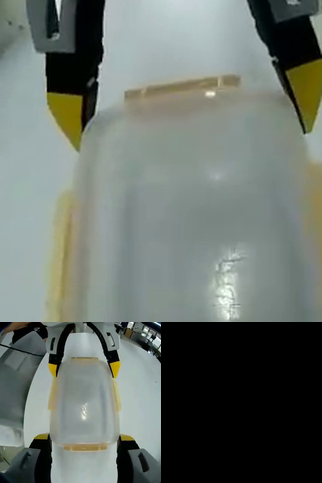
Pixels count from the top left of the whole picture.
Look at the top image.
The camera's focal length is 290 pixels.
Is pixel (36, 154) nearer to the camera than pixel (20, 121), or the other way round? Pixel (36, 154)
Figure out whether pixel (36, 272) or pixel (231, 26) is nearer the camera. Pixel (36, 272)
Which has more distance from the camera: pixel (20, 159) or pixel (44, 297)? Pixel (20, 159)
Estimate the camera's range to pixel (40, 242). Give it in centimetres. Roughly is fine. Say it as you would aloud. Twenty-one centimetres
